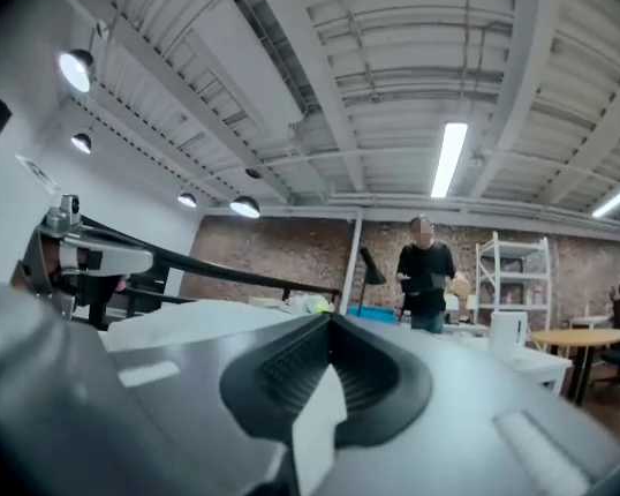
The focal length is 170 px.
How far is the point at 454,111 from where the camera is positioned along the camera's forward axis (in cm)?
117.2

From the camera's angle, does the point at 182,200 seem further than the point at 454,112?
Yes

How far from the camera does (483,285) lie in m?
1.936

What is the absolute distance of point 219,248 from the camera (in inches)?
199.35

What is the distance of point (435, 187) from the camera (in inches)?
67.72

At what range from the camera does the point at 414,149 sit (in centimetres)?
158.4

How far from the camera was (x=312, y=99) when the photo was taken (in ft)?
5.452

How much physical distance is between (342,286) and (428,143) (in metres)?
2.641

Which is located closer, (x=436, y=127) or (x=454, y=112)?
(x=454, y=112)

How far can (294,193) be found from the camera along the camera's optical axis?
13.702 ft

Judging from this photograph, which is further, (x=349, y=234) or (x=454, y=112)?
(x=349, y=234)

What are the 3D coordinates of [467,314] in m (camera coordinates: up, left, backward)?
(-1.051, -2.284, -1.919)

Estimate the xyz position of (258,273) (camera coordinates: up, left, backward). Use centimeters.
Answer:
(-61.3, 120.4, -405.8)

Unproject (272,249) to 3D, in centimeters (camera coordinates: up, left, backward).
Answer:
(-4.4, 87.7, -406.8)

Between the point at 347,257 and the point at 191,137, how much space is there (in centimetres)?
392.2

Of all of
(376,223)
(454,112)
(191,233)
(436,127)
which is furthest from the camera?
(191,233)

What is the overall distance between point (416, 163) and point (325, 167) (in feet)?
5.032

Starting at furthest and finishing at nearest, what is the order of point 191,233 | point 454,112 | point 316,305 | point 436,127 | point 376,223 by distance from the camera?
point 191,233 → point 376,223 → point 436,127 → point 454,112 → point 316,305

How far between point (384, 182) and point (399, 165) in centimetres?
52.8

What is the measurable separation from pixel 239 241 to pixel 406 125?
4.599 m

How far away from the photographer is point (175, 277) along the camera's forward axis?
18.224ft

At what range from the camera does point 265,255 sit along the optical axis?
13.501ft

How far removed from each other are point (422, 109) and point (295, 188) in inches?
119.65
